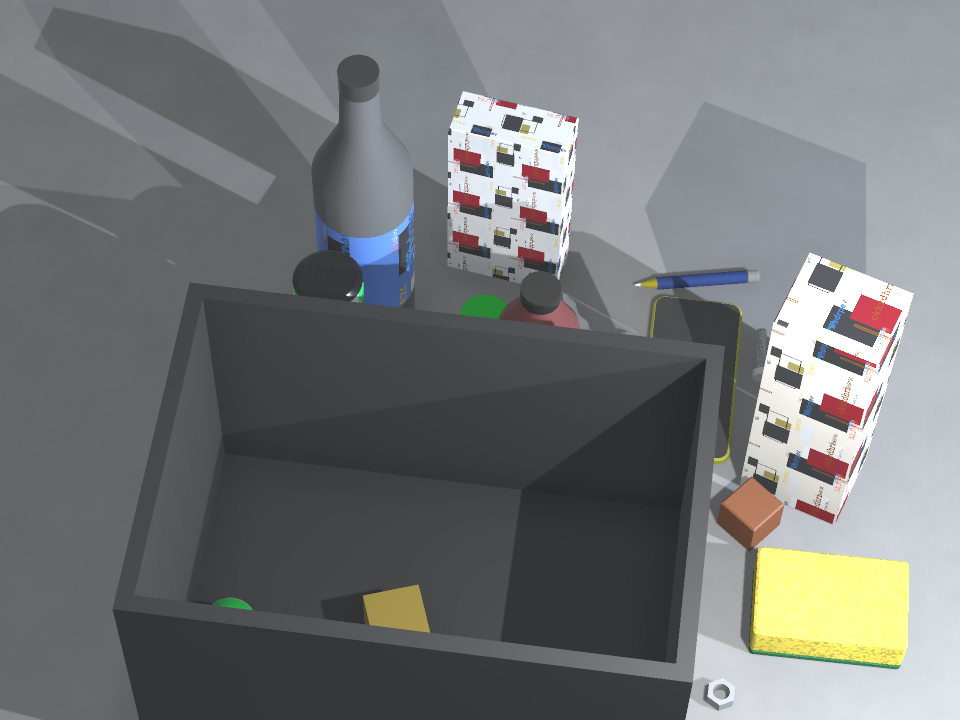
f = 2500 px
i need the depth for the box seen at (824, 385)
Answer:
~1.78 m.
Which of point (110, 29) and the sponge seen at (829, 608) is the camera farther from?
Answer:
Point (110, 29).
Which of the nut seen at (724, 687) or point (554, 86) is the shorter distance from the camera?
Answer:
The nut seen at (724, 687).
